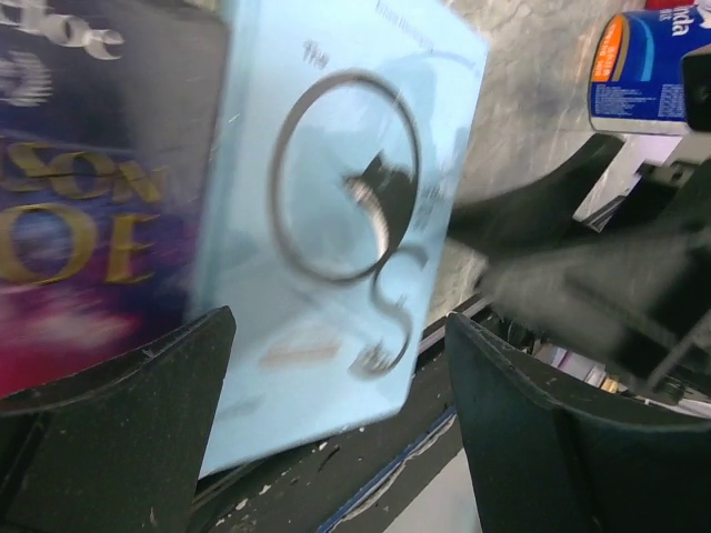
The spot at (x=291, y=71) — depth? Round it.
The spot at (x=291, y=71) sits about 16 cm away.

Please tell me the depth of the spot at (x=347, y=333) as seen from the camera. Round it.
23 cm, roughly.

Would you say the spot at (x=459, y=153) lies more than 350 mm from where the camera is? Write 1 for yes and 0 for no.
0

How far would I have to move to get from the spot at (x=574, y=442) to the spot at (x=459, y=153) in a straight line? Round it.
Somewhere around 22 cm.

